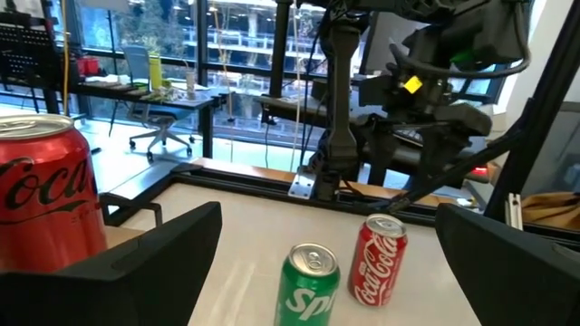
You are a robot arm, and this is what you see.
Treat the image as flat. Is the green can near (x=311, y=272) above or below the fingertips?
below
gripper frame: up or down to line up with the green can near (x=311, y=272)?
down
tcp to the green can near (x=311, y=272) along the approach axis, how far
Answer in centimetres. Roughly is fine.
15 centimetres
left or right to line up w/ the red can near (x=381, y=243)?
right
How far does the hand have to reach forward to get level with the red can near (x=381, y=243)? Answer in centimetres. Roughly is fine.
22 centimetres
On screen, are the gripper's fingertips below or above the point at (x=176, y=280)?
above
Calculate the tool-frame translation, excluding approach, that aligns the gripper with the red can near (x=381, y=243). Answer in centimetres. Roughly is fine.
right 10 centimetres / down 16 centimetres
